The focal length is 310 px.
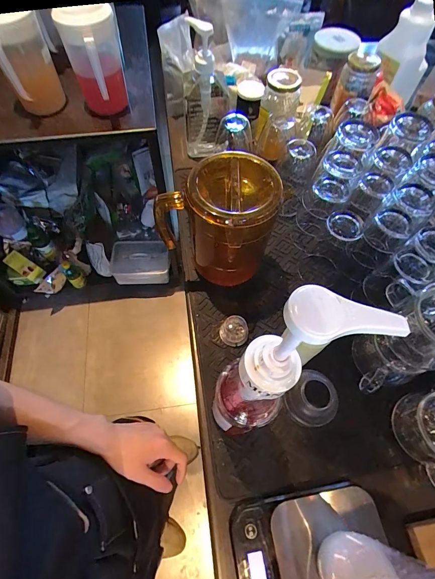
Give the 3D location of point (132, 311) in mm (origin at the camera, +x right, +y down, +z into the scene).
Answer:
(-401, 103, 1459)

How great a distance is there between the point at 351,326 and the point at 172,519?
1.251m

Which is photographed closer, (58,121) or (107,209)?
(58,121)

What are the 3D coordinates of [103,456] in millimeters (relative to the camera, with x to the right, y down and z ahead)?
(-156, 229, 423)

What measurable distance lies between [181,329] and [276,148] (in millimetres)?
936

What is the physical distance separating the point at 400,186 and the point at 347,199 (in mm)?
83

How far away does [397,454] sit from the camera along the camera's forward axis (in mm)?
474

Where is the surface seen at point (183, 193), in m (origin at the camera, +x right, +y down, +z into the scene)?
(-0.052, -0.143, 0.462)

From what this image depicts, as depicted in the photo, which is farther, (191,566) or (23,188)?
(23,188)

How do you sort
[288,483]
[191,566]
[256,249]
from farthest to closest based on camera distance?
1. [191,566]
2. [256,249]
3. [288,483]

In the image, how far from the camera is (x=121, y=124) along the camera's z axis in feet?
2.916

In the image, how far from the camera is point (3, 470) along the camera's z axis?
0.224 m

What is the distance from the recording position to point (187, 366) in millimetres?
1348

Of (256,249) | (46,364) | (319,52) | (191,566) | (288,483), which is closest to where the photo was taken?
(288,483)

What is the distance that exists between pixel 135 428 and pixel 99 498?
9.4 centimetres

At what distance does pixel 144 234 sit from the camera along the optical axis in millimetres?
1415

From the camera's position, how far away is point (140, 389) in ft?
4.335

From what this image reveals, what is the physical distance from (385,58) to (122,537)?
1.074 meters

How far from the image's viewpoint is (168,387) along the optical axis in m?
1.318

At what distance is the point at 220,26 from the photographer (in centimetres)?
91.8

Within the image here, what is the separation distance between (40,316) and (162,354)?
580mm

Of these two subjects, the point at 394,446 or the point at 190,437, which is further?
the point at 190,437

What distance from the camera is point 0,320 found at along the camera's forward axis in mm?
1304
